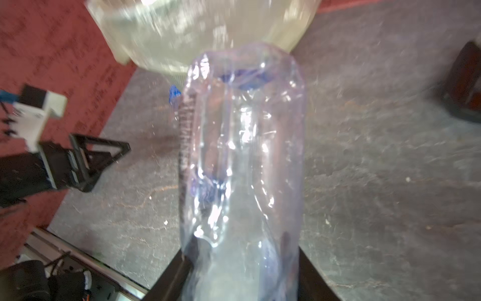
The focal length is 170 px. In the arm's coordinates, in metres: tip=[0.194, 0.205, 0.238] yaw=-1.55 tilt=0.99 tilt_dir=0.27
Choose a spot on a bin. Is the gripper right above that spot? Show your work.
Bin: at (198, 34)
Where the gripper would land: (286, 242)
Gap right in the picture ~ -0.032 m
Gap up in the picture ~ 0.162 m
Picture right, in the arm's axes = (cos(yaw), sin(yaw)) = (cos(-1.55), sin(-1.55)) = (0.021, -1.000)
Picture up, in the arm's axes = (-sin(yaw), cos(yaw)) = (1.000, 0.021)
Move = gap right * picture right + gap up * picture up = -0.032 * (0.021, -1.000) + 0.162 * (1.000, 0.021) = (0.161, 0.035) m
Target = tip + move = (0.194, 0.205) + (0.161, 0.035) = (0.355, 0.240) m
Distance to move = sqrt(0.161**2 + 0.035**2) = 0.165 m
Lined up (within 0.02 m)? 0.165 >= 0.02, so no
